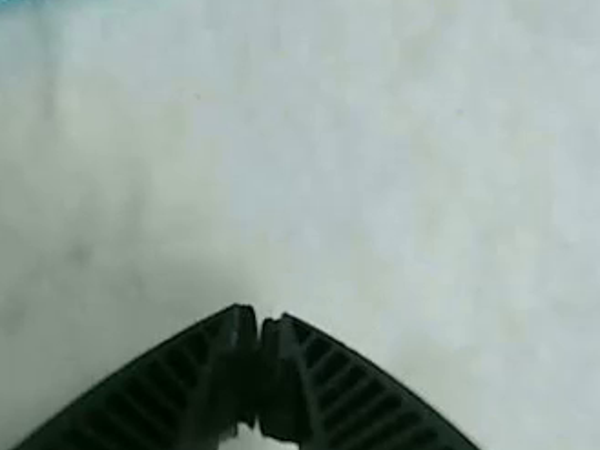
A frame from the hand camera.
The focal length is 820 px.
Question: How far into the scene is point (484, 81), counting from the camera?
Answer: 16.7 centimeters

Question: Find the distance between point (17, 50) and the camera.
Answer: 15.2 centimeters

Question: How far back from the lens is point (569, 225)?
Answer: 16.7 centimeters

